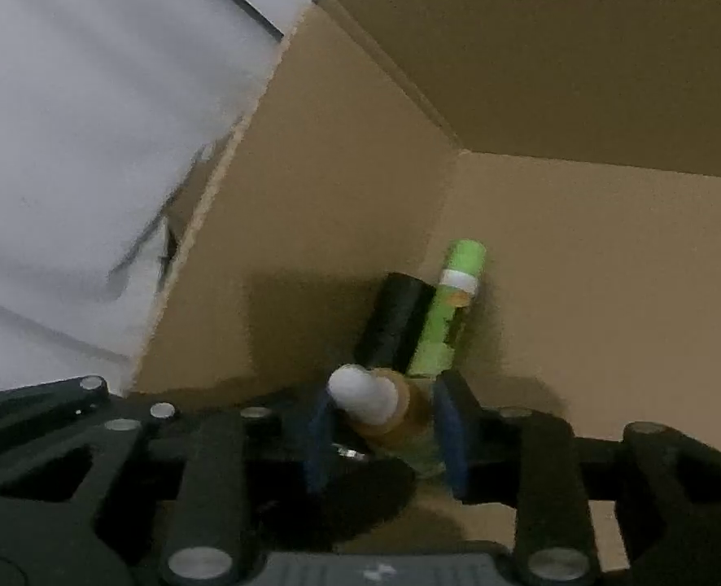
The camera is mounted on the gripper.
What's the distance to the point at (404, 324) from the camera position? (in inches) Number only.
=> 10.1
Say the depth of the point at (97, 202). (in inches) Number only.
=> 43.0
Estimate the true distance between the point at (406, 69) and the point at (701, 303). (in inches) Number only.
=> 6.1
